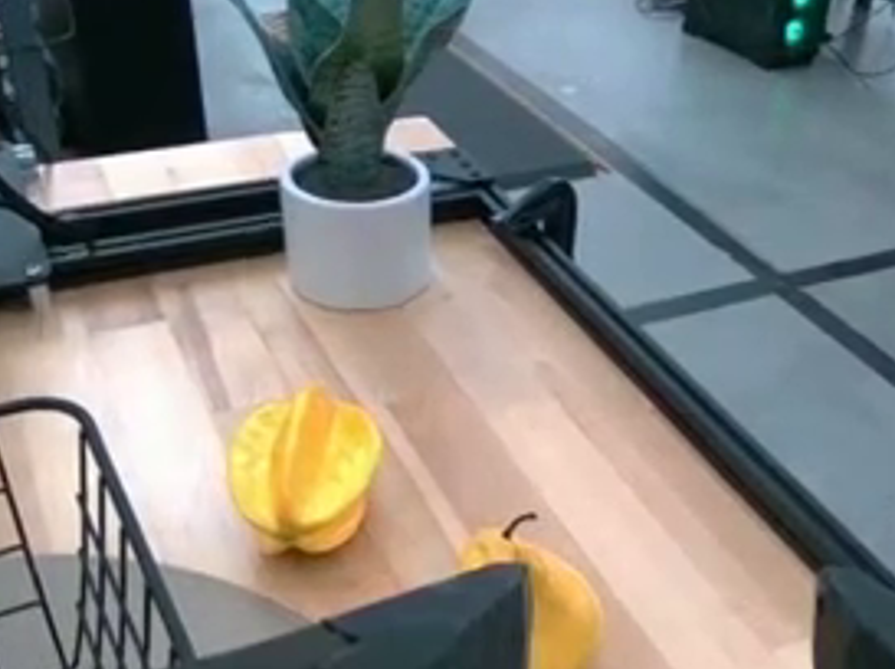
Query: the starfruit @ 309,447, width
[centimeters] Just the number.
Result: 7.2
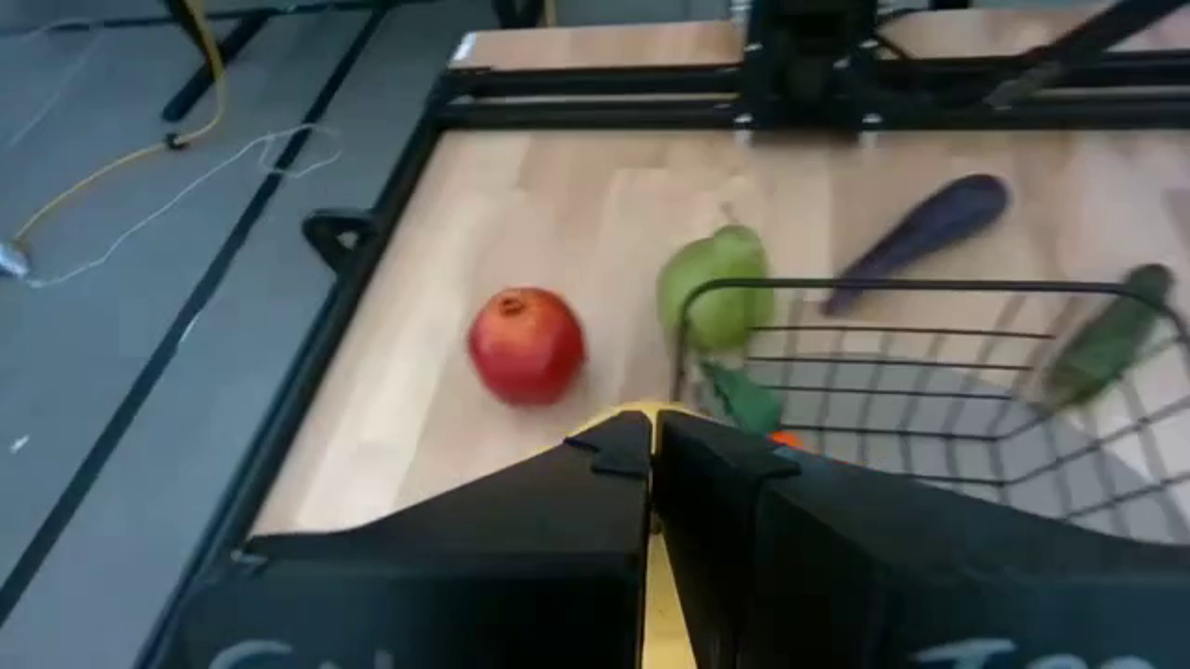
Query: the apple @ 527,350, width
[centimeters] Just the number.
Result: 7.2
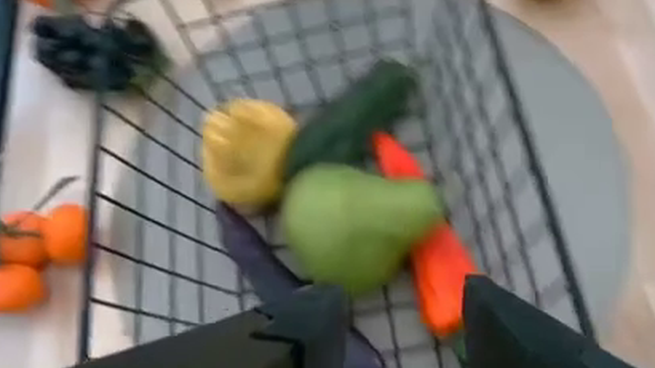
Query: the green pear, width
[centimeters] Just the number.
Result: 7.9
